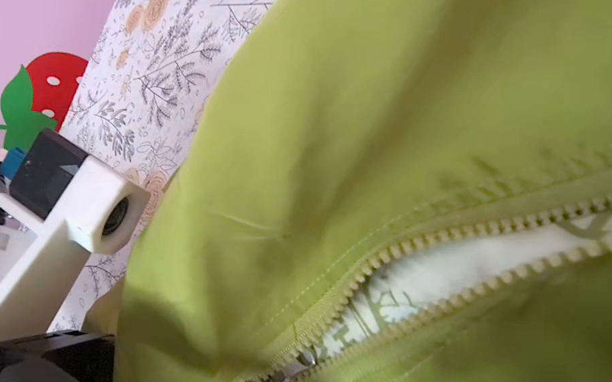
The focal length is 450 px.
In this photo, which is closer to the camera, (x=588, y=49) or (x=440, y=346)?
(x=588, y=49)

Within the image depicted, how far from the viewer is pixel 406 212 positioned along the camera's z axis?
0.157m

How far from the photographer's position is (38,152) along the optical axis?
156mm

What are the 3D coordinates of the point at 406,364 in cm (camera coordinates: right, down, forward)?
(3.2, 5.5, 16.4)

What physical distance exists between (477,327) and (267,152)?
0.082m

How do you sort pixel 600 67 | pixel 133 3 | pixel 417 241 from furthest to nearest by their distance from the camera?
pixel 133 3
pixel 417 241
pixel 600 67

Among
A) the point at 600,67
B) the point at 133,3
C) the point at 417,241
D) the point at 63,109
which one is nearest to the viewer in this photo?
the point at 600,67

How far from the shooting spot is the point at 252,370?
0.577 ft

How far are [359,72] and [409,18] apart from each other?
1.7cm

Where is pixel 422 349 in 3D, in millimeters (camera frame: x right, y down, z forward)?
(36, 50, 163)

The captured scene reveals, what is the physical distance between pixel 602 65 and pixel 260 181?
0.090m

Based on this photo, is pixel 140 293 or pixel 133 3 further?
pixel 133 3

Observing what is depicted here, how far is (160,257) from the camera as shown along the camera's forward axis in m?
0.159

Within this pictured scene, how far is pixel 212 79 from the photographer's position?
308 mm

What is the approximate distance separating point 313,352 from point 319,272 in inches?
1.28

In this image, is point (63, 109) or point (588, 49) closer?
point (588, 49)

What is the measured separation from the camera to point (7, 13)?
46.0 cm

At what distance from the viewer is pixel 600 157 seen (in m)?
0.139

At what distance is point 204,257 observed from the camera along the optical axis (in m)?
0.155

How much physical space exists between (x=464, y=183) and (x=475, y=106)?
0.021 metres

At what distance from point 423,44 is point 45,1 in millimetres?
509

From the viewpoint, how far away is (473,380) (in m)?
0.153

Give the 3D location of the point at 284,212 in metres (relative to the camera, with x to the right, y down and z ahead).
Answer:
(-0.008, 0.007, 0.154)
